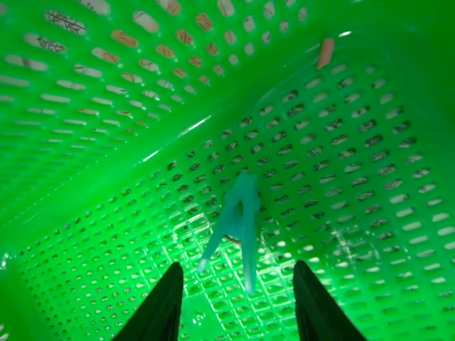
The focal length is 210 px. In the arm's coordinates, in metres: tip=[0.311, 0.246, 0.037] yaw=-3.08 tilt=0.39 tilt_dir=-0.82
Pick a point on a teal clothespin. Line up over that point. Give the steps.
Teal clothespin: pixel (237, 225)
Going straight down, the gripper lands at: (243, 253)
Offset right in the picture ≈ -0.004 m
Offset up in the picture ≈ 0.011 m
Picture right, in the arm's axes = (cos(yaw), sin(yaw)) = (cos(-3.08), sin(-3.08)) = (-0.998, -0.062)
Picture up, in the arm's axes = (-sin(yaw), cos(yaw)) = (0.062, -0.998)
Move = offset right × picture right + offset up × picture up = -0.004 × (-0.998, -0.062) + 0.011 × (0.062, -0.998) = (0.005, -0.011) m
New position = tip + move = (0.311, 0.246) + (0.005, -0.011) = (0.316, 0.235) m
Distance to move = √(0.005² + (-0.011)²) = 0.012 m
Lined up already (within 0.02 m)? 0.012 < 0.02, so yes
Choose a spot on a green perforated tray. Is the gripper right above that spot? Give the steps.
Green perforated tray: pixel (123, 83)
Going straight down, the gripper lands at: (243, 253)
Offset right in the picture ≈ -0.042 m
Offset up in the picture ≈ 0.077 m
Picture right, in the arm's axes = (cos(yaw), sin(yaw)) = (cos(-3.08), sin(-3.08)) = (-0.998, -0.062)
Picture up, in the arm's axes = (-sin(yaw), cos(yaw)) = (0.062, -0.998)
Move = offset right × picture right + offset up × picture up = -0.042 × (-0.998, -0.062) + 0.077 × (0.062, -0.998) = (0.047, -0.074) m
New position = tip + move = (0.311, 0.246) + (0.047, -0.074) = (0.358, 0.172) m
Distance to move = √(0.047² + (-0.074)²) = 0.088 m
Lined up (within 0.02 m)? 0.088 ≥ 0.02, so no
